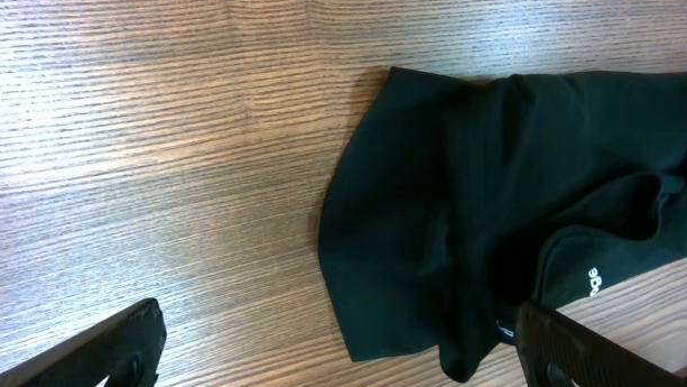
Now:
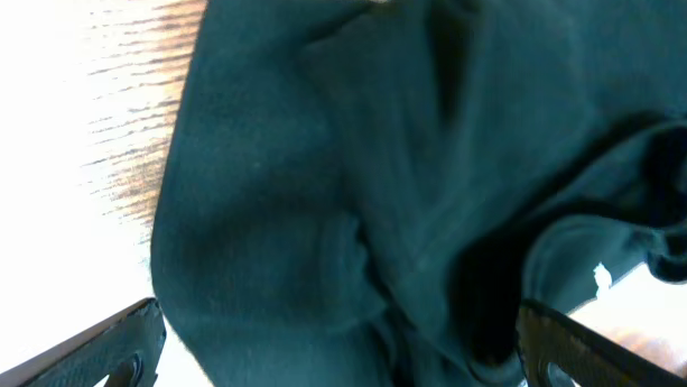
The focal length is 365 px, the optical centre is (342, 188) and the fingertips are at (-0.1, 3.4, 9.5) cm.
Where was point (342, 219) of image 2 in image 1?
[441, 204]
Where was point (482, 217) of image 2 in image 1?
[518, 216]
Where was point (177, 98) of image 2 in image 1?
[354, 124]
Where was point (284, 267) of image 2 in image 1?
[401, 229]
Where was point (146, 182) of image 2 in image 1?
[326, 169]
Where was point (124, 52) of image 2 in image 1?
[334, 96]
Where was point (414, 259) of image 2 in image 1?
[476, 234]
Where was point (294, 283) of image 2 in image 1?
[405, 238]
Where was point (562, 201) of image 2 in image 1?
[569, 214]
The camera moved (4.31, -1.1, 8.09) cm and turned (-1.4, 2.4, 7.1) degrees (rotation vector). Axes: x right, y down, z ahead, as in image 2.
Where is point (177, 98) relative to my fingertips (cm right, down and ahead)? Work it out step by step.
In image 1: (354, 124)
Lens distortion: small
Without the rotation = (354, 124) rotated by (1.4, -2.4, -7.1) degrees = (330, 115)
Parallax in x = 330 - 177 = 153 px
Pixels from centre = 330 - 342 = -12 px
Depth = (focal length · move right - pixels from centre · move ahead) / parallax = (365 · 4.31 - (-12) · 8.09) / 153 = (1573.15 - (-97.08)) / 153 = 1670.23 / 153 = 10.9 cm
Right of the camera = (x - centre x) · depth / focal length = (177 - 342) · 10.9 / 365 = -4.9 cm
Down from the camera = (y - centre y) · depth / focal length = (98 - 188) · 10.9 / 365 = -2.7 cm
From the fingertips = (right, down, depth) - fingertips = (-4.9, -2.7, 10.9) - (-0.1, 3.4, 9.5) = (-4.8, -6.1, 1.4) cm
Between the fingers? no
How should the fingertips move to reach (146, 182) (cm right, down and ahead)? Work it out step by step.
In image 1: (326, 169)
Lens distortion: small
Without the rotation = (326, 169) rotated by (1.4, -2.4, -7.1) degrees = (308, 163)
Parallax in x = 308 - 146 = 162 px
Pixels from centre = 308 - 342 = -34 px
Depth = (focal length · move right - pixels from centre · move ahead) / parallax = (365 · 4.31 - (-34) · 8.09) / 162 = (1573.15 - (-275.06)) / 162 = 1848.21 / 162 = 11.4 cm
Right of the camera = (x - centre x) · depth / focal length = (146 - 342) · 11.4 / 365 = -6.1 cm
Down from the camera = (y - centre y) · depth / focal length = (182 - 188) · 11.4 / 365 = -0.2 cm
From the fingertips = (right, down, depth) - fingertips = (-6.1, -0.2, 11.4) - (-0.1, 3.4, 9.5) = (-6.0, -3.6, 1.9) cm
Between the fingers? no
